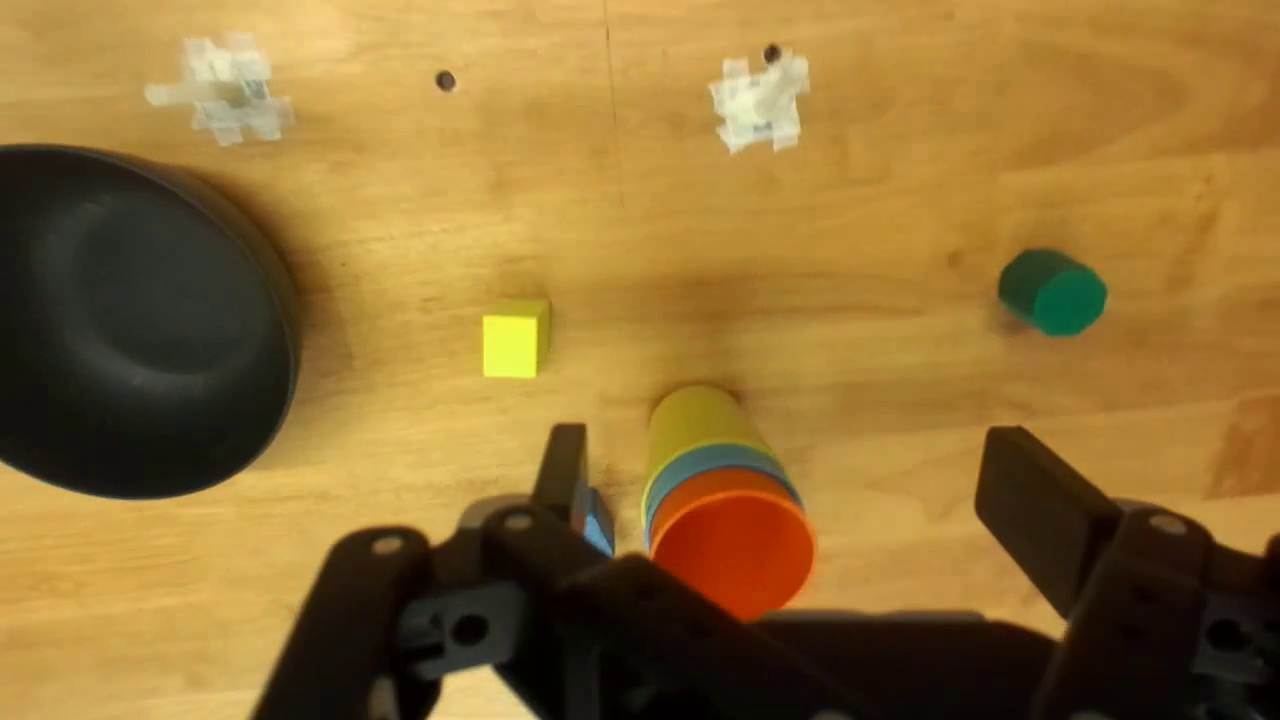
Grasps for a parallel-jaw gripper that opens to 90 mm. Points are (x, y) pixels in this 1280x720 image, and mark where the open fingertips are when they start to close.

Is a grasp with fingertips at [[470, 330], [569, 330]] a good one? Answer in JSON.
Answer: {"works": true}

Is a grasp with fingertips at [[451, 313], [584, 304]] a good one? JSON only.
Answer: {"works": true}

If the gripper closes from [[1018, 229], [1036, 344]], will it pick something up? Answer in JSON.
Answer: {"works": true}

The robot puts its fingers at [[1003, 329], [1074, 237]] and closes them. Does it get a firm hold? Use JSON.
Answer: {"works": true}

